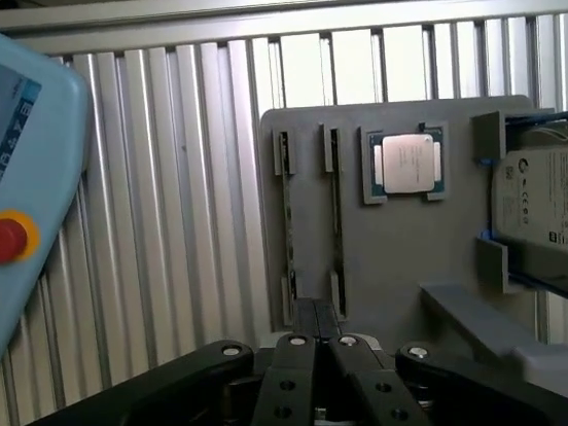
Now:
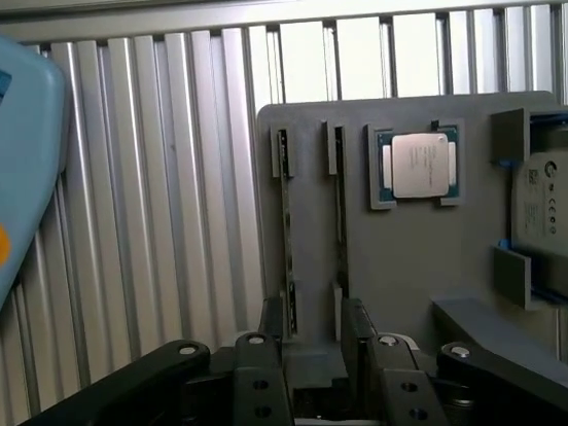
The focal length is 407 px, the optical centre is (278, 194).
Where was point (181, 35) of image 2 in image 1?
[191, 47]
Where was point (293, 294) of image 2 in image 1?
[294, 281]
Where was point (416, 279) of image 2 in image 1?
[406, 267]
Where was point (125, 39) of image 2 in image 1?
[139, 51]
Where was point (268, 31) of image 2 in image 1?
[269, 42]
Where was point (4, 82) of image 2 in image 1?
[34, 91]
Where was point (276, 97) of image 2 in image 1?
[277, 102]
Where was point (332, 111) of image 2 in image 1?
[329, 115]
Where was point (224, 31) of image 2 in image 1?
[230, 43]
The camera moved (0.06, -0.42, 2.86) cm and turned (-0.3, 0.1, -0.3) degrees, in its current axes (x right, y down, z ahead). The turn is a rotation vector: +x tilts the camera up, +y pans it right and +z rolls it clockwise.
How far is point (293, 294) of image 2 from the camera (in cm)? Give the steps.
In image 1: (294, 281)
Lens distortion: small
Without the rotation = (294, 281) rotated by (0.3, -0.1, 0.3) degrees = (293, 279)
Shift in y = 279 − 294 = -15 px
Pixels from centre = 279 − 194 = 85 px
Depth = (focal length × move down − pixels from centre × move ahead) / shift = (407 × (-0.42) − 85 × 2.86) / (-15) = (-170.94 − 243.1) / (-15) = -414.04 / (-15) = 27.6 cm
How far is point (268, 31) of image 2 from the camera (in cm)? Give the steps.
In image 1: (269, 42)
Lens distortion: small
Without the rotation = (269, 42) rotated by (0.3, -0.1, 0.3) degrees = (269, 40)
Shift in y = 40 − 31 = 9 px, too small to triangulate
Depth ≈ 28.8 cm
